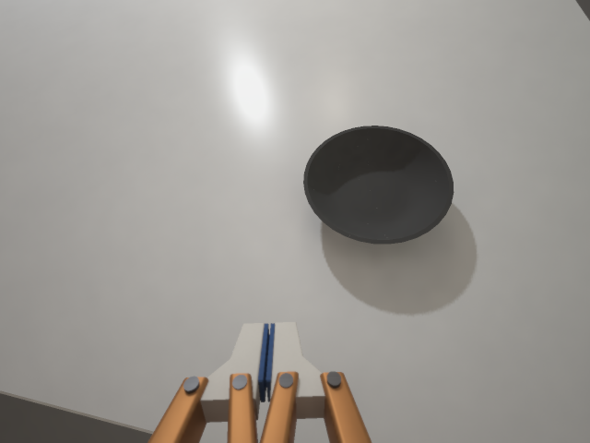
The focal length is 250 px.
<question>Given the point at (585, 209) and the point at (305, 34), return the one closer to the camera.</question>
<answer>Going with the point at (585, 209).</answer>
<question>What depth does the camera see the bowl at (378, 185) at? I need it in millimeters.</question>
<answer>It's about 200 millimeters away.</answer>
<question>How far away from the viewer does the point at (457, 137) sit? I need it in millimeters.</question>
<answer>Roughly 218 millimeters from the viewpoint.</answer>
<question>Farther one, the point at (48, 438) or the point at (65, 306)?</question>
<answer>The point at (48, 438) is farther.</answer>
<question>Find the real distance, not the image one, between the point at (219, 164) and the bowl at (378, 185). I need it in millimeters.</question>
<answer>Somewhere around 147 millimeters.</answer>
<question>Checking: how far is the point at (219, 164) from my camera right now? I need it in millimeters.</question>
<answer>It's roughly 236 millimeters from the lens.</answer>
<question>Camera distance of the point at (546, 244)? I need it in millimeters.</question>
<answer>Roughly 168 millimeters from the viewpoint.</answer>
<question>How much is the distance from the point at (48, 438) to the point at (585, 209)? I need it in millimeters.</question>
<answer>The distance is about 1608 millimeters.</answer>
